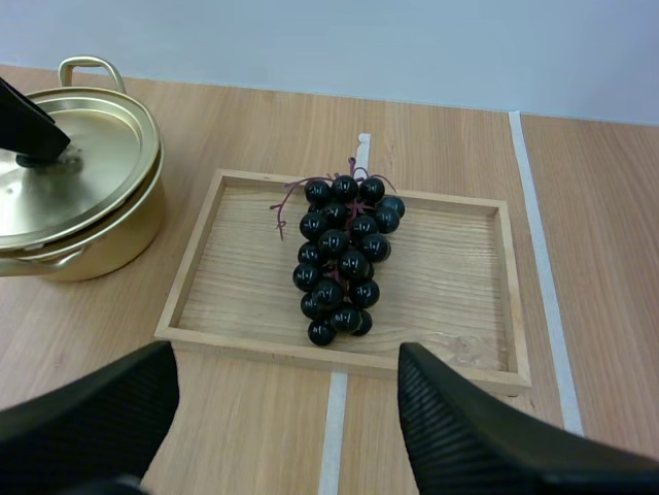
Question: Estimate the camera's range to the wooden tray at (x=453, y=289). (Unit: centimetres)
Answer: 31.6

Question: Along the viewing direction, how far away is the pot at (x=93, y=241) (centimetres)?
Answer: 26.8

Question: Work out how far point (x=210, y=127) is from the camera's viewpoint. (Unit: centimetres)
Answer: 42.1

